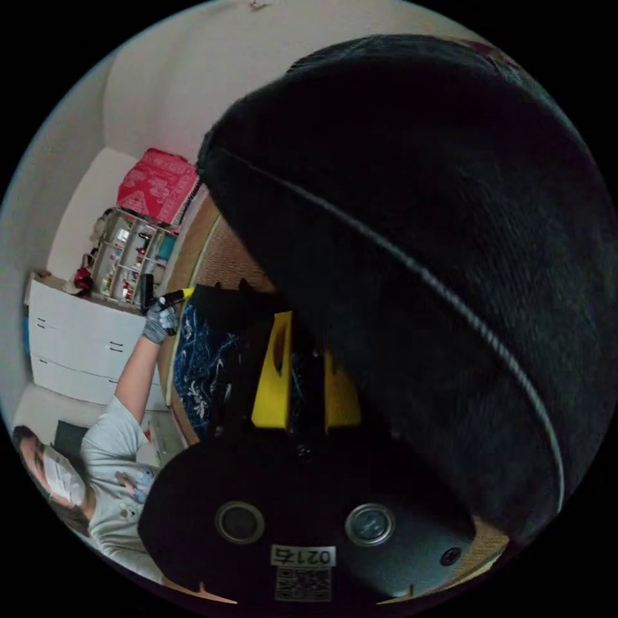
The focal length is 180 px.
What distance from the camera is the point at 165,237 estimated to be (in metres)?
2.160

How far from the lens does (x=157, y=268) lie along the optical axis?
2.208m

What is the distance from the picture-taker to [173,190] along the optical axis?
1736 mm

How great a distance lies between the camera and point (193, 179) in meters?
1.820

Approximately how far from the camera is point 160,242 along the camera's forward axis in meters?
2.125
